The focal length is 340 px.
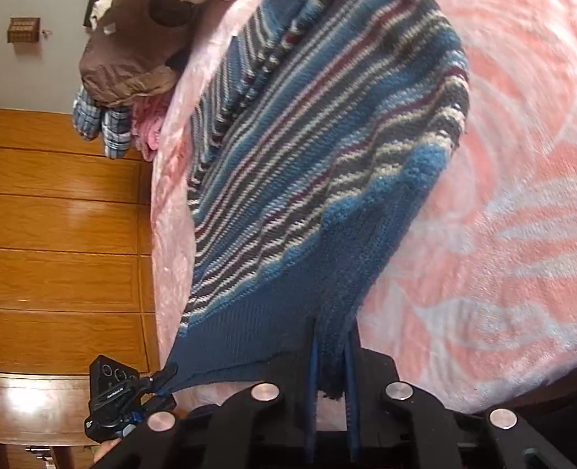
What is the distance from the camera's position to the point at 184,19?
0.892 m

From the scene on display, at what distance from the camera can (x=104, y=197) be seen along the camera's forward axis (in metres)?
2.235

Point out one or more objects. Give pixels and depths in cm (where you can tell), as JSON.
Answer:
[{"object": "wooden wardrobe", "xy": [16, 222]}, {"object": "sweater", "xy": [330, 151], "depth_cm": 28.4}]

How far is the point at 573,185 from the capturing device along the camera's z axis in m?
0.119

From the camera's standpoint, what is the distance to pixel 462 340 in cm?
16.2

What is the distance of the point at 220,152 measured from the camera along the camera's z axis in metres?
0.527

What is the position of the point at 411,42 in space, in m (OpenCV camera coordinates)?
(0.085, -0.141, 0.204)

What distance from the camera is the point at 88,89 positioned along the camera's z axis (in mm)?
977

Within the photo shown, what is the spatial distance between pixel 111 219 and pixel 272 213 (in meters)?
2.258

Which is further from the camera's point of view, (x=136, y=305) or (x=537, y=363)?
(x=136, y=305)

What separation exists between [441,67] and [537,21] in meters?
0.073

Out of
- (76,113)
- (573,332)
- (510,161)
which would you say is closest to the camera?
(573,332)

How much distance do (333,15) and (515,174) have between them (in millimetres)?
257

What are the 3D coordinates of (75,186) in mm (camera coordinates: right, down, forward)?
(-1592, -356, 2118)

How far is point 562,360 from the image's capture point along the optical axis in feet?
0.365

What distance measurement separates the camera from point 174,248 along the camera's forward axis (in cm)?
79.3

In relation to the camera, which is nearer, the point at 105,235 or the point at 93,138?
the point at 93,138

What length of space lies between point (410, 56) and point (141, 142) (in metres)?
1.315
